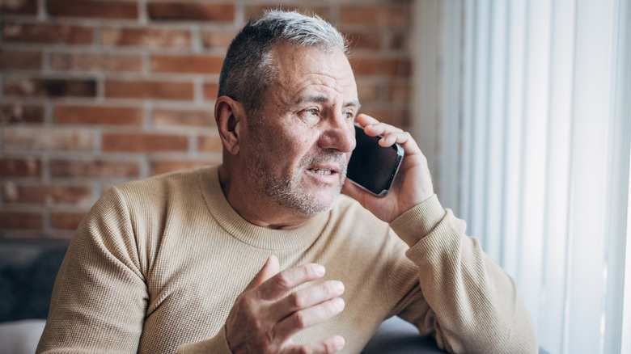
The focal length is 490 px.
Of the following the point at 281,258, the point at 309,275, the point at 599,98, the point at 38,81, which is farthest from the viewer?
the point at 38,81

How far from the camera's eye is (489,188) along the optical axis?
55.9 inches

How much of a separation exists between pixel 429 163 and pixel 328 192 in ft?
3.02

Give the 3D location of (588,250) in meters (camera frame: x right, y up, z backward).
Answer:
(0.55, -0.15, -0.98)

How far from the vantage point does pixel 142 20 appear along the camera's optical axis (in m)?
1.87

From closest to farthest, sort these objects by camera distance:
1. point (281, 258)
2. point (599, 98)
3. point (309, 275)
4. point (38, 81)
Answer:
point (309, 275) → point (599, 98) → point (281, 258) → point (38, 81)

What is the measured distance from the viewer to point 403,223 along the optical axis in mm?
1069

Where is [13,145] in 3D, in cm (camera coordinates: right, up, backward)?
(-114, 12, -185)

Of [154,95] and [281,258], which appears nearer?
[281,258]

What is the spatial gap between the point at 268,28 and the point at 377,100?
99cm

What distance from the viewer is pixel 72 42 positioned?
1.84 meters

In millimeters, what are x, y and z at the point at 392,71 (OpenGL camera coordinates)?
(313, 428, -1987)

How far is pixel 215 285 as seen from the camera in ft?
3.37

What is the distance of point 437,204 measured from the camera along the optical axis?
1077 mm

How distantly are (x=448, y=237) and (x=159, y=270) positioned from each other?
0.60 m

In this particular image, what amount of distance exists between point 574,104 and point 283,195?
2.07 ft

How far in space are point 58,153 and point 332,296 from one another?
1.53 m

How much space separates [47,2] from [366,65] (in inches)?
48.4

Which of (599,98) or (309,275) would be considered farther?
(599,98)

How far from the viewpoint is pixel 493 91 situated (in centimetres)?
138

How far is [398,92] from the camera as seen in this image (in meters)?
2.01

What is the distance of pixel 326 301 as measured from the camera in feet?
2.47

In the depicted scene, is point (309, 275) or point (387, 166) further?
point (387, 166)
